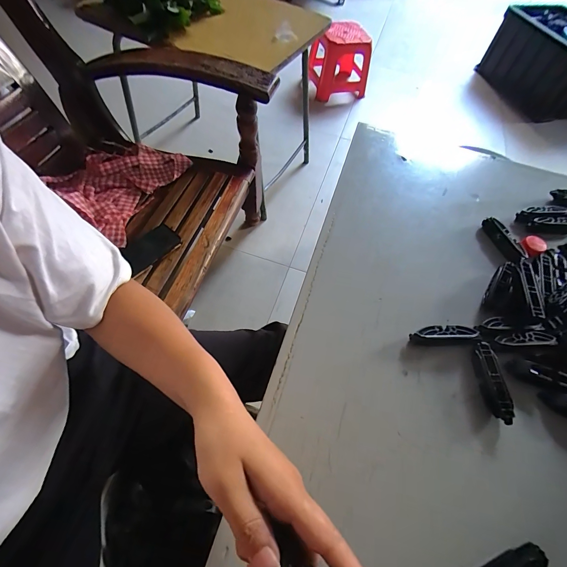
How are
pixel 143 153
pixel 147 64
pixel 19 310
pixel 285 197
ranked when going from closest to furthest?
pixel 19 310 → pixel 147 64 → pixel 143 153 → pixel 285 197

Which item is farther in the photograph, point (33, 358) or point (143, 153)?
point (143, 153)

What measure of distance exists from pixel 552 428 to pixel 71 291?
18.99 inches

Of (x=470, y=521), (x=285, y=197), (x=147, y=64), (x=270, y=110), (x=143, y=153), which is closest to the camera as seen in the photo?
(x=470, y=521)

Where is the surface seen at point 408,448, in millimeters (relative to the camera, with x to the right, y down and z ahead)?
(120, 159, 286)

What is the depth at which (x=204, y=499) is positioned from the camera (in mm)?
416

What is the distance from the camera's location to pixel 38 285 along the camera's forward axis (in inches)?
8.94

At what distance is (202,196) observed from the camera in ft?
2.56

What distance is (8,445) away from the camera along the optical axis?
26.1 centimetres

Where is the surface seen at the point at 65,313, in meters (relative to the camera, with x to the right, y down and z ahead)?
(-0.193, 0.027, 0.264)

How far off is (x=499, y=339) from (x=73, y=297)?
43.3 cm

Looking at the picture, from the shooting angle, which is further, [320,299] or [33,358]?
[320,299]

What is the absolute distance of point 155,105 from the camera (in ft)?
4.59

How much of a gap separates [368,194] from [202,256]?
40.3 centimetres

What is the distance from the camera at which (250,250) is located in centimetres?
109.2

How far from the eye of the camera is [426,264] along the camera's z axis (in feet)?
1.33

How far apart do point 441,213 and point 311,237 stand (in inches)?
26.94

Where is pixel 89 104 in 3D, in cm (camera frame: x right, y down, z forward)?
(-56.9, -52.5, 87.1)

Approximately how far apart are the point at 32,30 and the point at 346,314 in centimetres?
103.1

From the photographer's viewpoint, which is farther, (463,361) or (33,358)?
(463,361)

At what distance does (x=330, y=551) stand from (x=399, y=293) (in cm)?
27.5

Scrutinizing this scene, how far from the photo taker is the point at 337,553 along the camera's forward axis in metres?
0.17

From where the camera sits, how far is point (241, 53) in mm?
955
